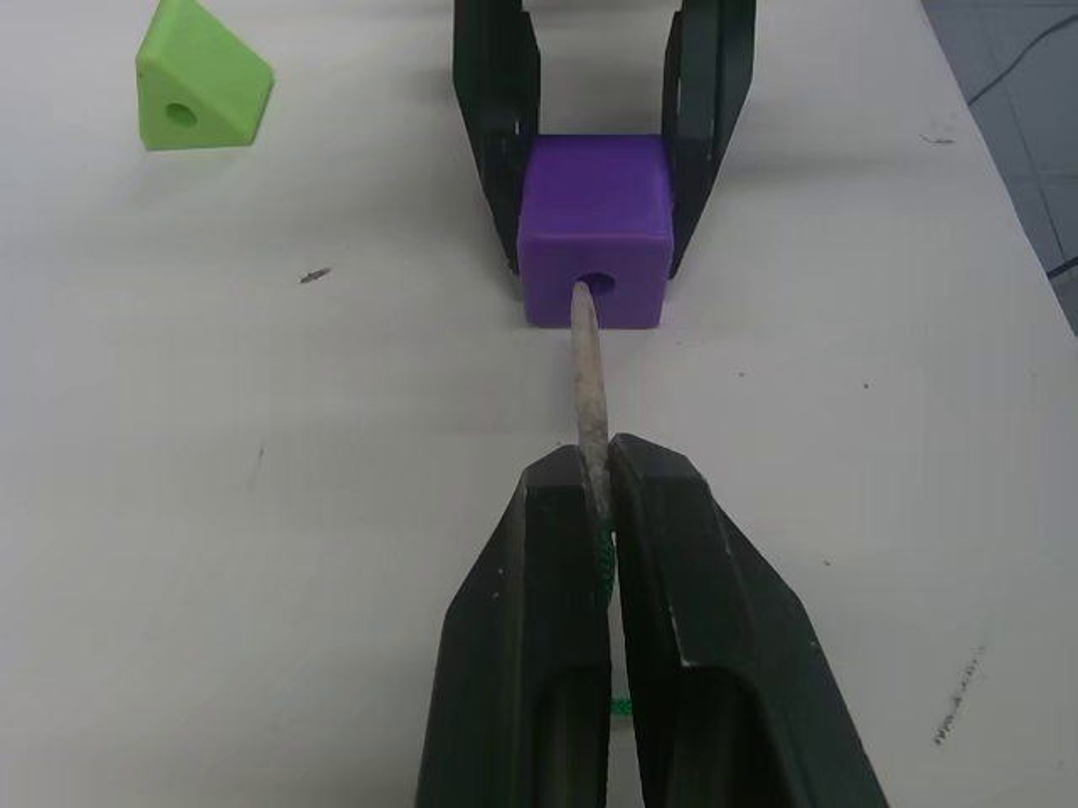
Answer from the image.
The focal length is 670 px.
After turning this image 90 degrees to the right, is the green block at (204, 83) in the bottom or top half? top
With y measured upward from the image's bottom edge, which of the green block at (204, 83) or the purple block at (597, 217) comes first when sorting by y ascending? the purple block
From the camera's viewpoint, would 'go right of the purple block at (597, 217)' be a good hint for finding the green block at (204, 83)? no
